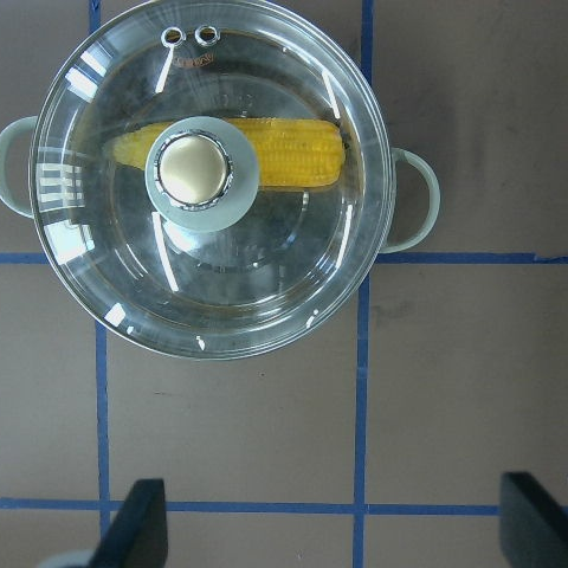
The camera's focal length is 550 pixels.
Q: Shift needed to aim at the corn @ (299, 150), excluding any forward motion (centimeters)?
A: 0.4cm to the left, then 13.2cm up
Q: wrist cam says up or down from the gripper's centerline for the lid @ (212, 176)?
A: Up
Q: Estimate how much forward motion is left before the fingertips draw level with the corn @ (299, 150). (Unit: centimeters)
A: 24.9cm
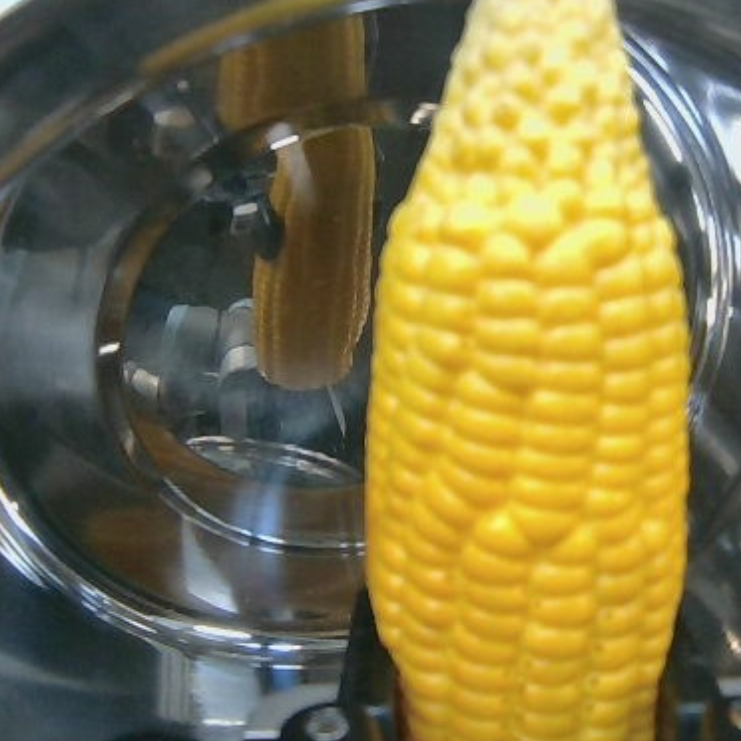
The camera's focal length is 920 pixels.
Q: wrist cam says up or down from the gripper's centerline for the corn @ (526, 435)?
A: Up
